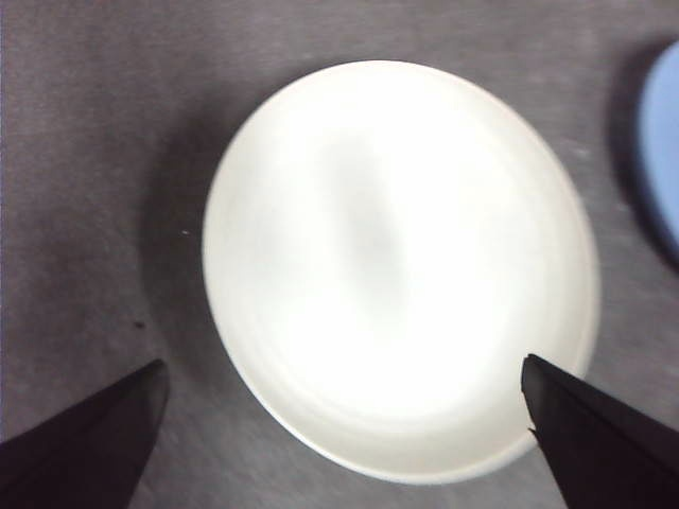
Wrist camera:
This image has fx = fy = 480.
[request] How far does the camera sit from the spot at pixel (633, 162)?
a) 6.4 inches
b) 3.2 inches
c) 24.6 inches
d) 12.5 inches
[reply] d)
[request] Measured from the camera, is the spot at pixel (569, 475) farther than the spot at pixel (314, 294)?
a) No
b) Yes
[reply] a)
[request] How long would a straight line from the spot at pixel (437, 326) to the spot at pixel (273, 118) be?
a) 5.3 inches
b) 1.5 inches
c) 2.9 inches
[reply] a)
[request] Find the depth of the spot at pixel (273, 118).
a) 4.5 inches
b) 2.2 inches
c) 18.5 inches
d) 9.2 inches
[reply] d)
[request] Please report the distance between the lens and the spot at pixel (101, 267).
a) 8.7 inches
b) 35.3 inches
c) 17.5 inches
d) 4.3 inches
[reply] a)
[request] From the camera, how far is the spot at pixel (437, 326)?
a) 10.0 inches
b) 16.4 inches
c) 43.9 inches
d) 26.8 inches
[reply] a)
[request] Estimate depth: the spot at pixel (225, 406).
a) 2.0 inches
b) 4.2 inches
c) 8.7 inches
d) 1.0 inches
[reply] c)
